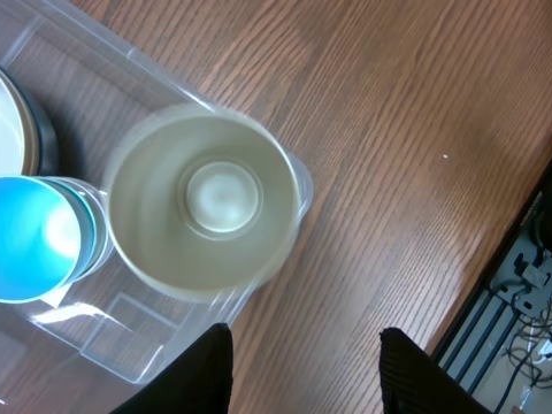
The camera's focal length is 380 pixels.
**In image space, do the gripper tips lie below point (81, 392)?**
no

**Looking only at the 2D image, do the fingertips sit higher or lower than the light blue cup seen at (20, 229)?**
lower

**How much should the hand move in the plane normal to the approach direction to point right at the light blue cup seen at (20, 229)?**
left: 20 cm, then down: 5 cm

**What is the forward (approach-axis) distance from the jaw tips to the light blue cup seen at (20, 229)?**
15 cm

